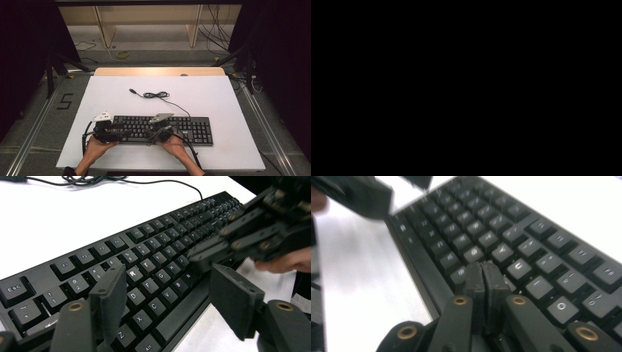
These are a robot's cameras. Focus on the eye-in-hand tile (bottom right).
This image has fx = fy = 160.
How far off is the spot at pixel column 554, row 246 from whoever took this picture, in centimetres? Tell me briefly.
The distance from the camera to the spot at pixel column 554, row 246 is 12.2 cm.
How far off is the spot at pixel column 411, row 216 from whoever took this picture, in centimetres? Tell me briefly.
The distance from the camera to the spot at pixel column 411, row 216 is 18.1 cm.
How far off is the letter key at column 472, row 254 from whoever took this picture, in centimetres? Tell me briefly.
The distance from the camera to the letter key at column 472, row 254 is 13.4 cm.
